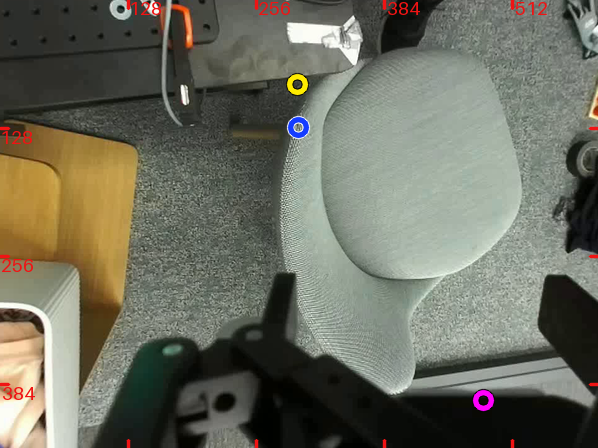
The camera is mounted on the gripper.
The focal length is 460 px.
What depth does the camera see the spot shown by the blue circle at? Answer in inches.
20.9

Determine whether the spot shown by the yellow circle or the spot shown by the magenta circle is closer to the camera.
spot shown by the magenta circle

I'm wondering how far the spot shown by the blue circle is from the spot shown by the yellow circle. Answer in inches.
30.9

